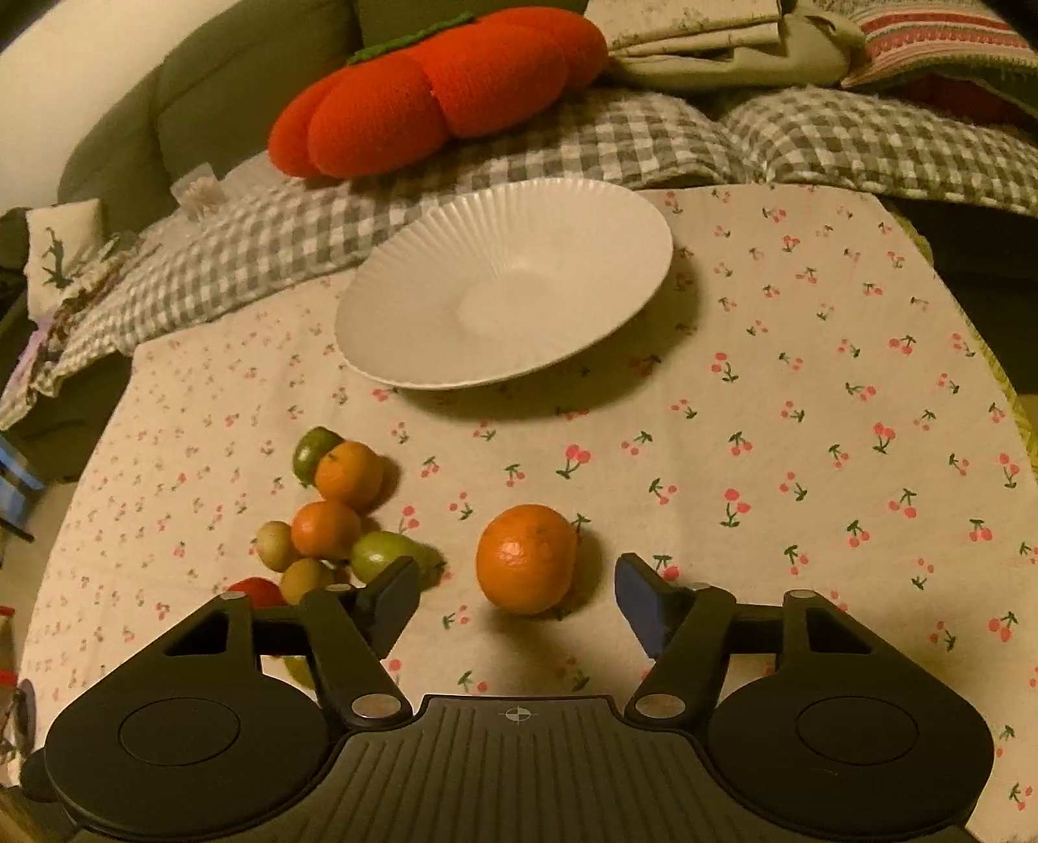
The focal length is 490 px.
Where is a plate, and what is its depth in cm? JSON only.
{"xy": [506, 292], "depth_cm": 31.0}
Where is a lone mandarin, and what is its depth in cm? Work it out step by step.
Pixel: (526, 558)
Edges: (517, 615), (535, 504)
Size in the image = √((535 - 517)² + (615 - 504)²) = 112 px
True size ≈ 4.2 cm
Depth = focal length · true size / size in the image = 490 · 4.2 / 112 = 18.4 cm
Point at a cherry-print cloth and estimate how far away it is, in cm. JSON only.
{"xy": [811, 422], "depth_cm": 20.0}
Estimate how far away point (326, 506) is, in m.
0.218
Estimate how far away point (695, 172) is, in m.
0.295
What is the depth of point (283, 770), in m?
0.041
